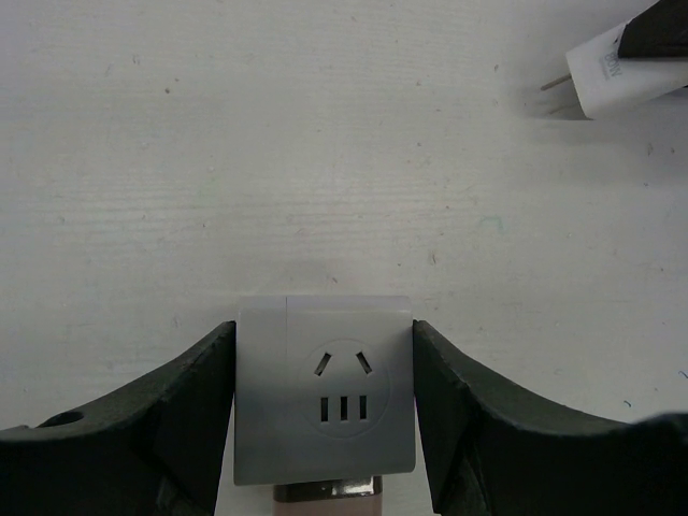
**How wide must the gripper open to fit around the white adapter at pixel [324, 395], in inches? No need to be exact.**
2 in

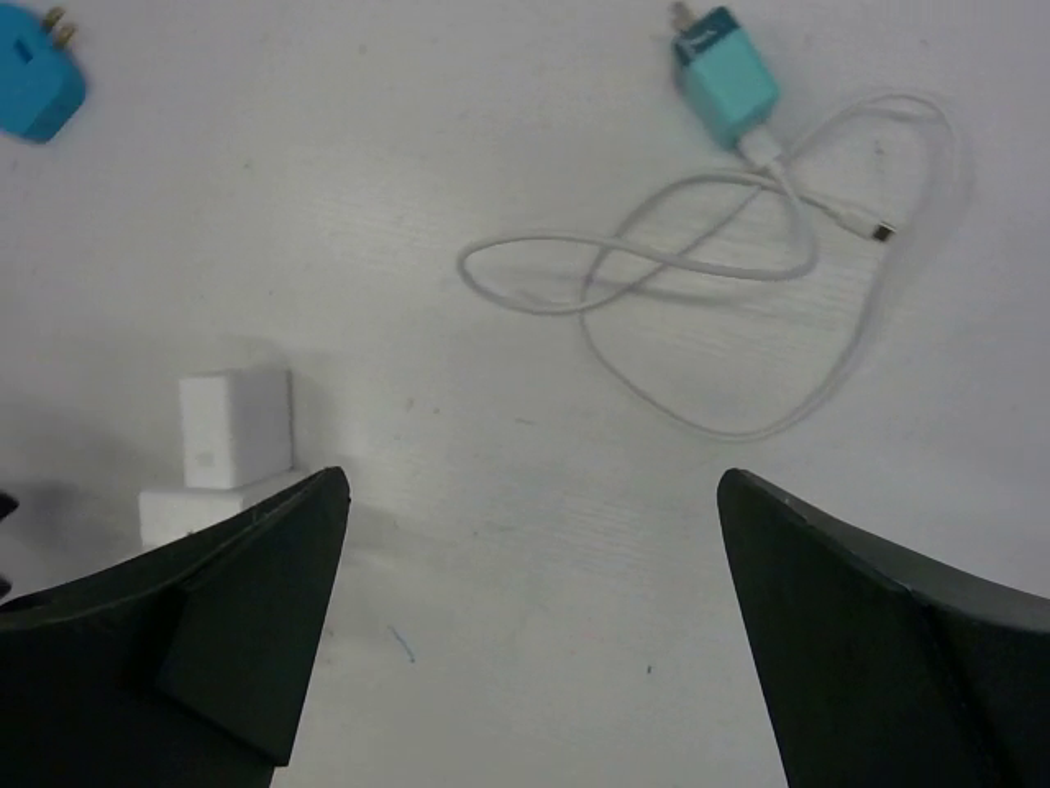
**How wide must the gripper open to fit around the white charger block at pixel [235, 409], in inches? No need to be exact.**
2 in

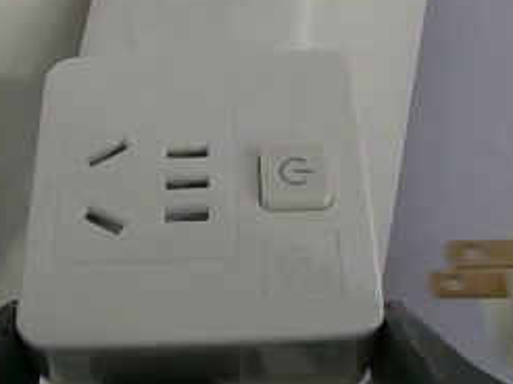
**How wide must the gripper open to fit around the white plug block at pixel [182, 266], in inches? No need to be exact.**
2 in

